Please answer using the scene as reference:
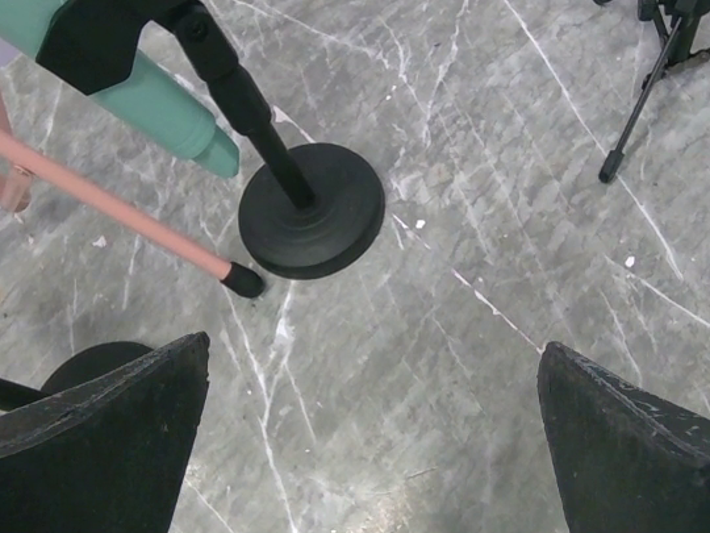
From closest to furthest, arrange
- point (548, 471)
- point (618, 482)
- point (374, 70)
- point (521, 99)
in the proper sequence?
point (618, 482)
point (548, 471)
point (521, 99)
point (374, 70)

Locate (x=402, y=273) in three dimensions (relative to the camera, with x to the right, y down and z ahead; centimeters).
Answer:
(3.4, 0.5, 39.2)

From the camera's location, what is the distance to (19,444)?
0.080 m

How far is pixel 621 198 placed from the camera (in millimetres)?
374

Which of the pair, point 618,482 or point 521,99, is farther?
point 521,99

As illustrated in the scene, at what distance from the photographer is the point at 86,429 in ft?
0.302

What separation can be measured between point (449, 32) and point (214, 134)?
0.254 m

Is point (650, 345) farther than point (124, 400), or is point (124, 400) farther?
point (650, 345)

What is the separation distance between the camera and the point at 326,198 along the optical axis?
16.27 inches

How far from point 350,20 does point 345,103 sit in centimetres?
9.4

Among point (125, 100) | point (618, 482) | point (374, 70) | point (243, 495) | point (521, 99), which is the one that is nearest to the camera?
point (618, 482)

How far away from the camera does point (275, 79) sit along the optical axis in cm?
50.0

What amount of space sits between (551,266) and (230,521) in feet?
0.851

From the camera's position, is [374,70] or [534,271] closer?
[534,271]

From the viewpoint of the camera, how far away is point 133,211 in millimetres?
363

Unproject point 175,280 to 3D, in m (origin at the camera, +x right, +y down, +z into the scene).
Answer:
(-0.134, 0.011, 0.436)

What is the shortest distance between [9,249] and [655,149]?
513 millimetres

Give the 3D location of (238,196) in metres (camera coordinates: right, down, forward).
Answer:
(-0.090, -0.054, 0.456)

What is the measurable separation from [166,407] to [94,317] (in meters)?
0.354

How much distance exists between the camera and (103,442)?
0.318 feet

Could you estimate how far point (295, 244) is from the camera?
0.405 metres

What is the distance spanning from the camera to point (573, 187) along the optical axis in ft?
1.270

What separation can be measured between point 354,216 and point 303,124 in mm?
113
